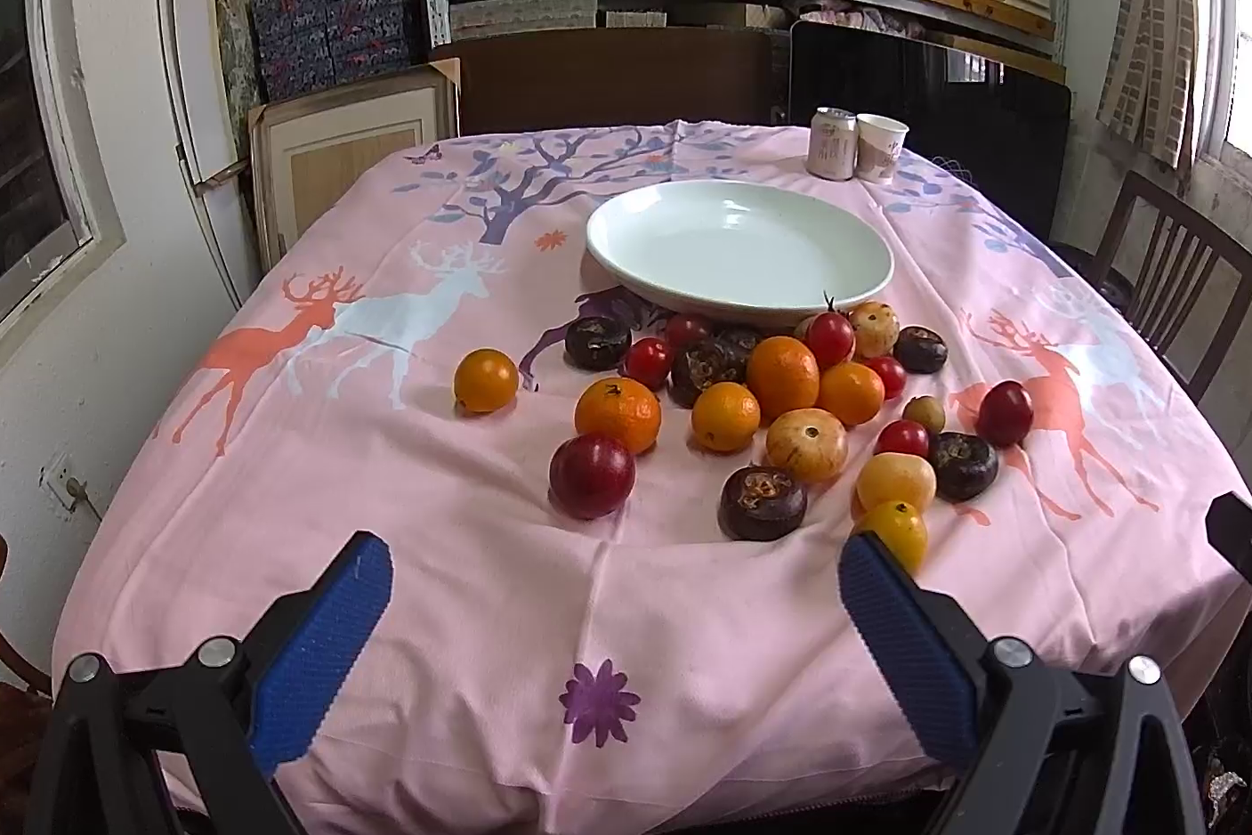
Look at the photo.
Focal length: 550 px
the round orange-yellow fruit seen at (728, 411) width (real):
0.037 m
farther from lens, the dark purple fruit seen at (763, 504) or the dark chestnut seen at (921, 351):
the dark chestnut
est. distance the dark purple fruit seen at (763, 504) to the white oval plate seen at (738, 250):
0.286 m
nearer the camera, the paper cup or the white oval plate:
the white oval plate
